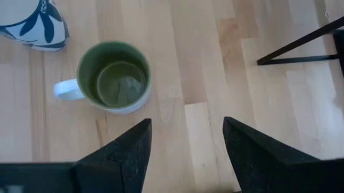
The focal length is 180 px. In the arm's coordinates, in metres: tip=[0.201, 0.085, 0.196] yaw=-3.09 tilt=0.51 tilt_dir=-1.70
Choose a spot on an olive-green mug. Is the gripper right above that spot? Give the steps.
Olive-green mug: at (114, 78)
Going straight down, the gripper lands at: (164, 123)
Gap right in the image: about -0.092 m
Gap up in the image: about 0.079 m
Image right, in the arm's axes = (cos(yaw), sin(yaw)) = (cos(-3.09), sin(-3.09)) = (-0.999, -0.052)
Image up, in the arm's axes = (-sin(yaw), cos(yaw)) = (0.052, -0.999)
Move = gap right * image right + gap up * image up = -0.092 * (-0.999, -0.052) + 0.079 * (0.052, -0.999) = (0.096, -0.074) m
Goal = tip + move = (0.201, 0.085) + (0.096, -0.074) = (0.297, 0.011) m
Length of the move = sqrt(0.096^2 + (-0.074)^2) = 0.121 m
Lined up (within 0.02 m)? 0.121 >= 0.02, so no
